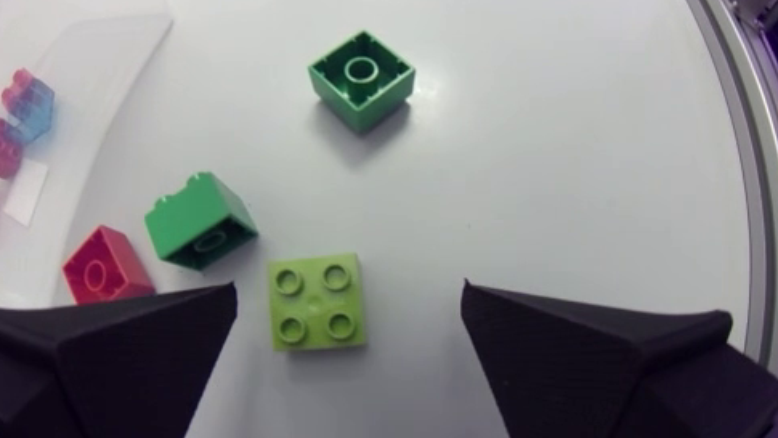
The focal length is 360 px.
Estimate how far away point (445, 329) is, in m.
0.128
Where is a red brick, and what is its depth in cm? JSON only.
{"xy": [108, 267], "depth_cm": 12.6}
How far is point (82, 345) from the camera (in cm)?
4.3
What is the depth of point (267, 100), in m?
0.166
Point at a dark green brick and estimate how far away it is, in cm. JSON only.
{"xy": [202, 222], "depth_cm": 11.6}
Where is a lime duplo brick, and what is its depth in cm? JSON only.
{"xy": [316, 302], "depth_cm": 11.7}
